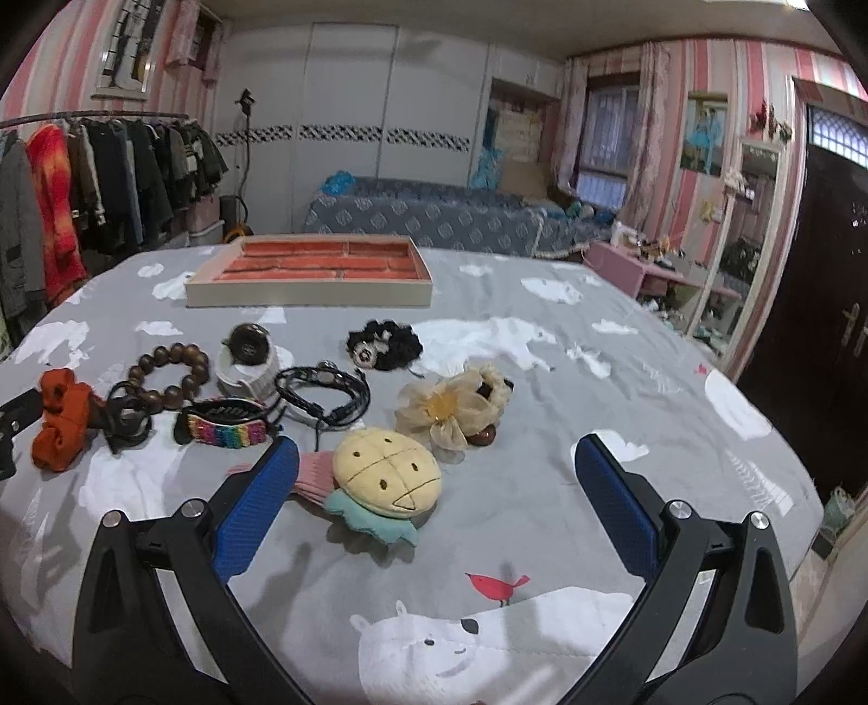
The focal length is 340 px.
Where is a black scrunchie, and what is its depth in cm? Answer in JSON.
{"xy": [369, 348], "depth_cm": 30.4}
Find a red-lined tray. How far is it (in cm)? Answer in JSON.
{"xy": [266, 270], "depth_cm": 49.1}
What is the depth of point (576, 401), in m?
0.287
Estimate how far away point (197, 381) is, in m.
0.232
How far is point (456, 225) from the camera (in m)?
1.746
